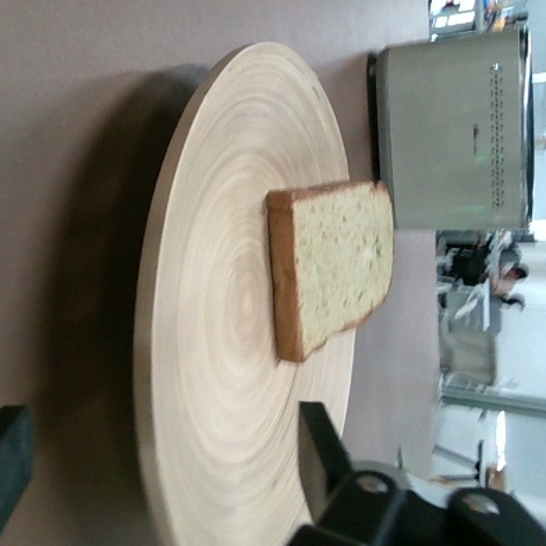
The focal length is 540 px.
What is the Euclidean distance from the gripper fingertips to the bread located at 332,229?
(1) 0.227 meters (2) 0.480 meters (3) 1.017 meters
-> (1)
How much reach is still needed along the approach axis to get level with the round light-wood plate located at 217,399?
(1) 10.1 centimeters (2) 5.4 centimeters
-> (1)
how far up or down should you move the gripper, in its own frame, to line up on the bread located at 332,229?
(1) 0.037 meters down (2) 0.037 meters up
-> (2)
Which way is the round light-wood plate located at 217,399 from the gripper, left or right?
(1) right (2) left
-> (1)
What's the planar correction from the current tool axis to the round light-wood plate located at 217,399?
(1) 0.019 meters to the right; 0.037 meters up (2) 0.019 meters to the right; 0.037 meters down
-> (2)
